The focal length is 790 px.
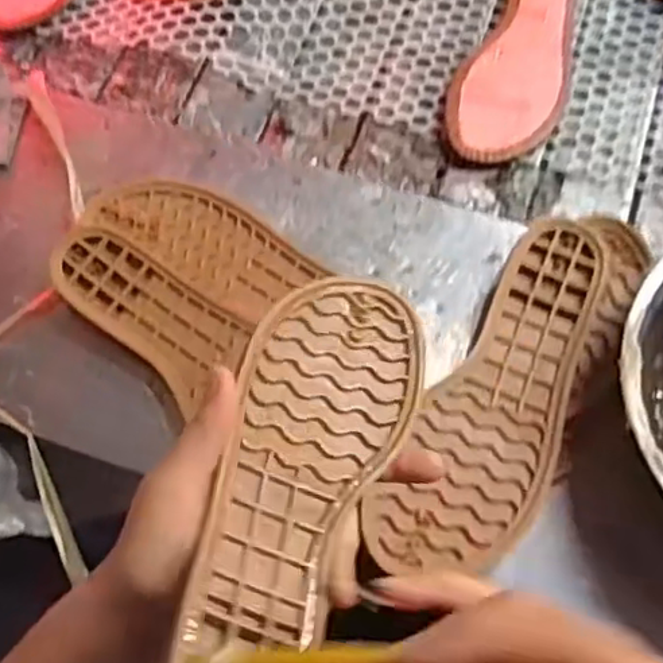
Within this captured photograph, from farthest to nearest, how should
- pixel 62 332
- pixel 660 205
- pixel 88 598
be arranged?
1. pixel 660 205
2. pixel 62 332
3. pixel 88 598

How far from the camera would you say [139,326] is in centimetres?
47.5

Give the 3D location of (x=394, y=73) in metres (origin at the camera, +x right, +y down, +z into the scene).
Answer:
(0.045, -0.196, 0.606)

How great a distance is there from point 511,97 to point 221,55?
216mm

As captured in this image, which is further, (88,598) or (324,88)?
(324,88)

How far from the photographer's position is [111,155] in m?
0.537

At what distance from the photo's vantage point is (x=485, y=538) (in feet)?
1.399

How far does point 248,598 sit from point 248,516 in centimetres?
3.3

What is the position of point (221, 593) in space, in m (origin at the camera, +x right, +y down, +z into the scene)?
(-0.043, 0.100, 0.301)

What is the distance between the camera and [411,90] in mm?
599

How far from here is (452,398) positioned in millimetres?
452

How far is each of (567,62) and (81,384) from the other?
425 millimetres

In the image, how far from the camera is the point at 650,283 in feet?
1.468

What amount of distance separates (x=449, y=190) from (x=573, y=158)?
0.092m

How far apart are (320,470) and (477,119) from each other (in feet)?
1.075

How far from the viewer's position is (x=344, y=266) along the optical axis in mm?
517

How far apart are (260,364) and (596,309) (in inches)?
8.95

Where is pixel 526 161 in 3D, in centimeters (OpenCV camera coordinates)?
(13.5, -12.1, 57.8)

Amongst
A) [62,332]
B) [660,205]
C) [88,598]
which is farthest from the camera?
[660,205]

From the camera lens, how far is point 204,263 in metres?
0.502

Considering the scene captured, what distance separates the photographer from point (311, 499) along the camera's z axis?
34.3 centimetres

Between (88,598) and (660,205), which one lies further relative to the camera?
(660,205)
